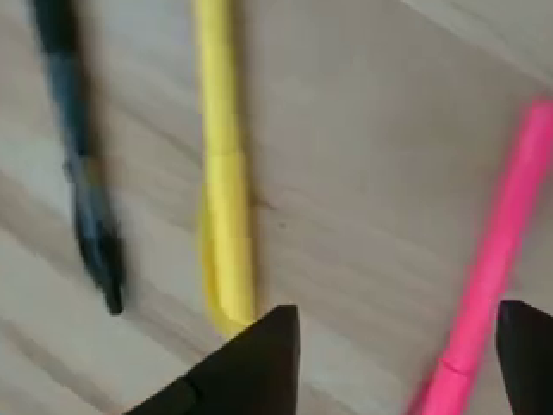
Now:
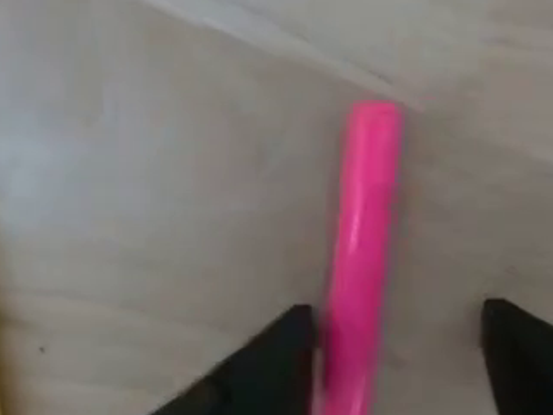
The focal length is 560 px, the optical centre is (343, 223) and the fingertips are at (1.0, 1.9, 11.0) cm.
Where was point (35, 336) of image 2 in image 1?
[279, 216]
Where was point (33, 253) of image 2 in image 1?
[287, 163]
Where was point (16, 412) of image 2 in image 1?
[264, 265]
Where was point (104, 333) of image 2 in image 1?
[321, 223]
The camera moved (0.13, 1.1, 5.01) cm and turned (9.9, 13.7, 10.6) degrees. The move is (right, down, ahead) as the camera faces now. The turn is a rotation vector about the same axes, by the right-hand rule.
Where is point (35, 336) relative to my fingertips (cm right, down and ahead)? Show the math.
Match in image 1: (279, 216)
Lens distortion: small
Without the rotation = (279, 216) rotated by (-9.9, -13.7, -10.6) degrees = (144, 342)
Parallax in x = 144 - 35 = 109 px
Pixels from centre = 144 - 343 = -199 px
Depth = (focal length · move right - pixels from centre · move ahead) / parallax = (560 · 0.13 - (-199) · 5.01) / 109 = (72.8 - (-996.99)) / 109 = 1069.79 / 109 = 9.8 cm
Right of the camera = (x - centre x) · depth / focal length = (35 - 343) · 9.8 / 560 = -5.4 cm
Down from the camera = (y - centre y) · depth / focal length = (336 - 223) · 9.8 / 560 = 2.0 cm
Offset = (right, down, depth) - fingertips = (-5.4, 2.0, 9.8) - (1.0, 1.9, 11.0) = (-6.4, 0.1, -1.2) cm
Would the fingertips close on that exact spot? no
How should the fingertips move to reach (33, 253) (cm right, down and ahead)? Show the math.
Match in image 1: (287, 163)
Lens distortion: small
Without the rotation = (287, 163) rotated by (-9.9, -13.7, -10.6) degrees = (145, 284)
Parallax in x = 145 - 33 = 112 px
Pixels from centre = 145 - 343 = -198 px
Depth = (focal length · move right - pixels from centre · move ahead) / parallax = (560 · 0.13 - (-198) · 5.01) / 112 = (72.8 - (-991.98)) / 112 = 1064.78 / 112 = 9.5 cm
Right of the camera = (x - centre x) · depth / focal length = (33 - 343) · 9.5 / 560 = -5.3 cm
Down from the camera = (y - centre y) · depth / focal length = (253 - 223) · 9.5 / 560 = 0.5 cm
Offset = (right, down, depth) - fingertips = (-5.3, 0.5, 9.5) - (1.0, 1.9, 11.0) = (-6.3, -1.4, -1.5) cm
Would the fingertips close on that exact spot? no
